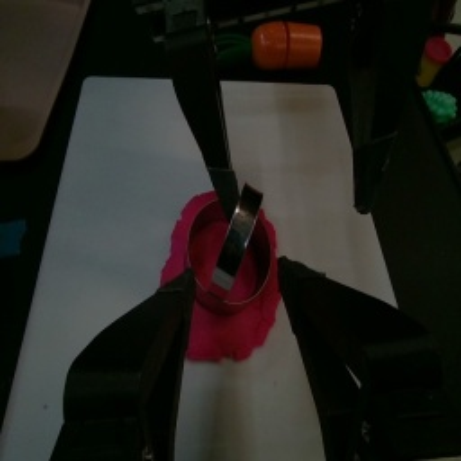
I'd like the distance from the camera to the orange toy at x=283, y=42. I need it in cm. 29.3 centimeters
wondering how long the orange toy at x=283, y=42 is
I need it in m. 0.073 meters
